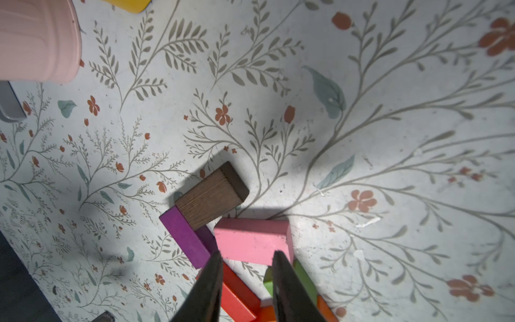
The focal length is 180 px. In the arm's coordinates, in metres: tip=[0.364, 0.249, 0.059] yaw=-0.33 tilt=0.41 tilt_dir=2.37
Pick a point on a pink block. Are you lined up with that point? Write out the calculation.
Pink block: at (249, 239)
Where the gripper would land: (274, 210)
Gap right in the picture: about -0.013 m
Gap up in the picture: about -0.015 m
Picture right, in the arm's axes = (cos(yaw), sin(yaw)) = (cos(-0.33), sin(-0.33)) = (0.946, -0.324)
Picture up, in the arm's axes = (-sin(yaw), cos(yaw)) = (0.324, 0.946)
Move = gap right * picture right + gap up * picture up = -0.013 * (0.946, -0.324) + (-0.015) * (0.324, 0.946) = (-0.017, -0.010) m
Goal = tip + move = (0.364, 0.249) + (-0.017, -0.010) = (0.347, 0.239) m
Length of the move = sqrt((-0.017)^2 + (-0.010)^2) = 0.01972 m
Lined up (within 0.02 m)? 0.01972 < 0.02, so yes
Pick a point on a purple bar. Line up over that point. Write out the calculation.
Purple bar: at (190, 243)
Where the gripper would land: (274, 210)
Gap right in the picture: about -0.070 m
Gap up in the picture: about -0.039 m
Picture right, in the arm's axes = (cos(yaw), sin(yaw)) = (cos(-0.33), sin(-0.33)) = (0.946, -0.324)
Picture up, in the arm's axes = (-sin(yaw), cos(yaw)) = (0.324, 0.946)
Move = gap right * picture right + gap up * picture up = -0.070 * (0.946, -0.324) + (-0.039) * (0.324, 0.946) = (-0.079, -0.014) m
Goal = tip + move = (0.364, 0.249) + (-0.079, -0.014) = (0.285, 0.235) m
Length of the move = sqrt((-0.079)^2 + (-0.014)^2) = 0.080 m
Lined up to begin with (within 0.02 m)? 0.080 >= 0.02, so no
